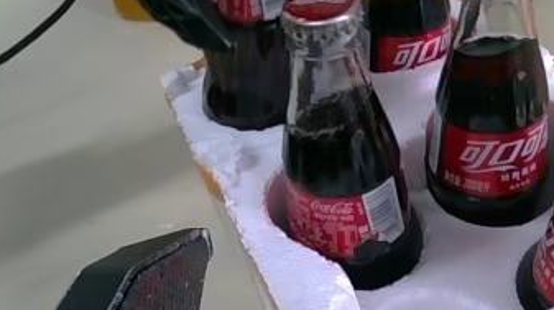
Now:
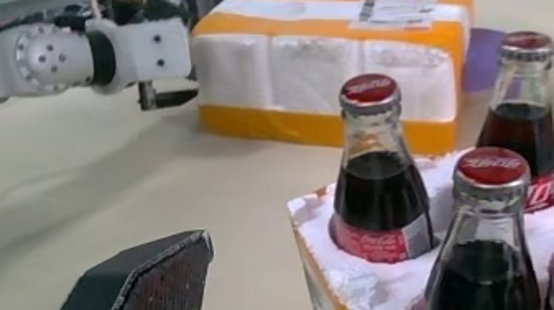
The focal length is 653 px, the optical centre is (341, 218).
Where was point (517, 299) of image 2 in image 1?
[366, 149]
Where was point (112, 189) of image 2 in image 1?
[22, 81]
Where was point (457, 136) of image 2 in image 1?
hidden
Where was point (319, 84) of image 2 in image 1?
out of view
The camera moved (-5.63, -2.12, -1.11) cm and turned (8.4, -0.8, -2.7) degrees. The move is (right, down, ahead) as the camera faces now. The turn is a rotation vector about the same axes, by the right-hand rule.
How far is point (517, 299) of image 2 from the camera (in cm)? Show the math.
In image 1: (366, 149)
Lens distortion: small
With the camera's turn undone = (366, 149) rotated by (-8.4, 0.8, 2.7) degrees = (376, 246)
Disparity in x = 376 - 517 = -141 px
Pixels from centre = 376 - 341 = 35 px
Depth = (focal length · move right - pixels from centre · move ahead) / disparity = (653 · (-5.63) - 35 · (-1.11)) / (-141) = (-3676.39 - (-38.85)) / (-141) = -3637.54 / (-141) = 25.8 cm
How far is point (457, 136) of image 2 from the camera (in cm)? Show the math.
In image 1: hidden, so can't triangulate
Estimated depth ≈ 59.6 cm
